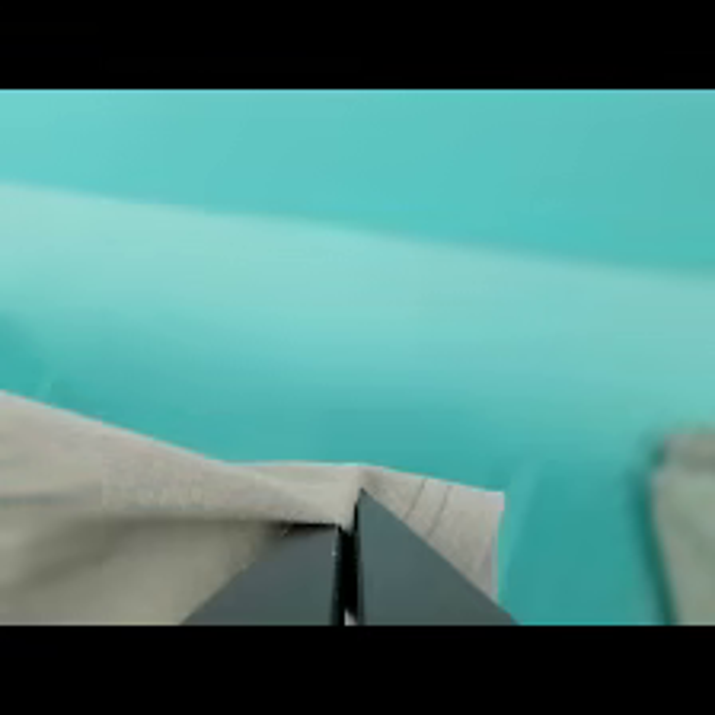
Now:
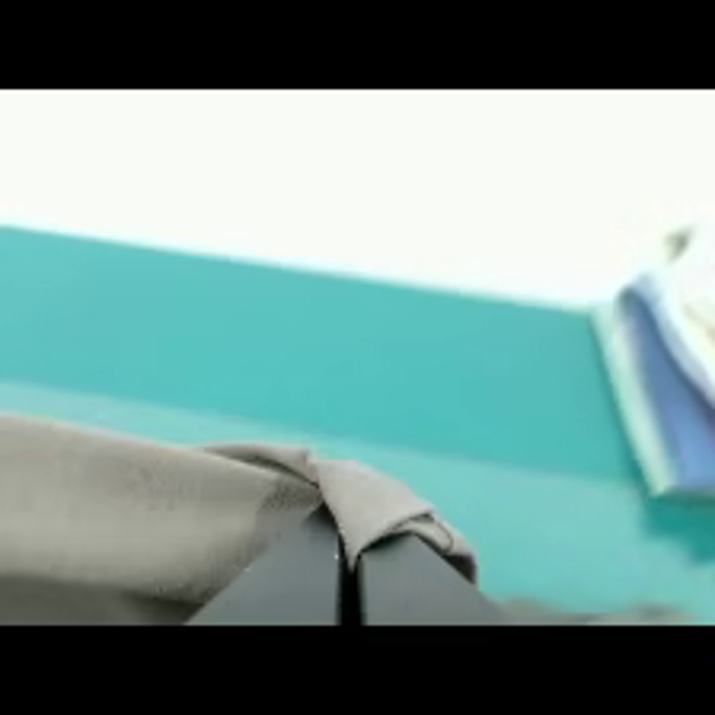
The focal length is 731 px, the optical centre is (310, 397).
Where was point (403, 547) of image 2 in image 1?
on the gripper
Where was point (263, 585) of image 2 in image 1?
on the gripper
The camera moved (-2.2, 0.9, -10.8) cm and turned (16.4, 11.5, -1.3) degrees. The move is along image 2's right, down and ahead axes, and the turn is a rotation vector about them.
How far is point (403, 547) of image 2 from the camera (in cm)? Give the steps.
Match in image 1: it moves with the camera, so can't triangulate
Depth ~ 13.2 cm
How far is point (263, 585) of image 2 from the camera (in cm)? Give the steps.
Match in image 1: it moves with the camera, so can't triangulate
Depth ~ 11.6 cm
